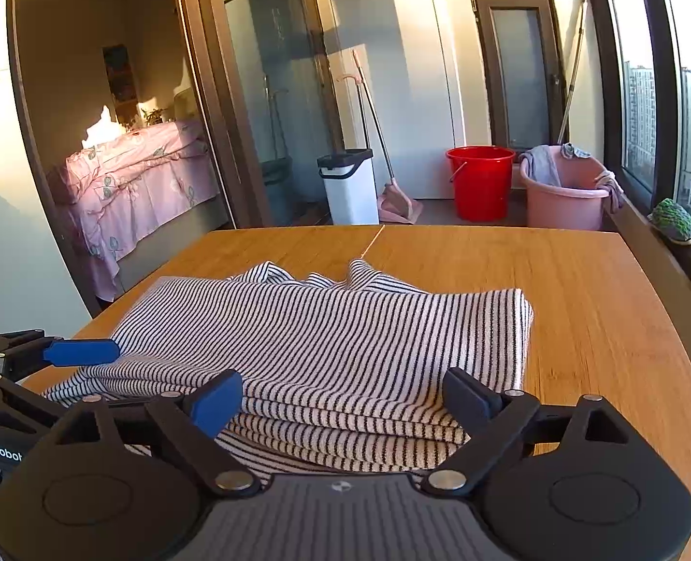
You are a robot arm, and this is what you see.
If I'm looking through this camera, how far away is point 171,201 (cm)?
158.6 cm
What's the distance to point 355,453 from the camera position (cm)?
14.4 cm
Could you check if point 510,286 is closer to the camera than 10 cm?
nope
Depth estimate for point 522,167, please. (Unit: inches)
53.0 in
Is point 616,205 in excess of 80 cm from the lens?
yep
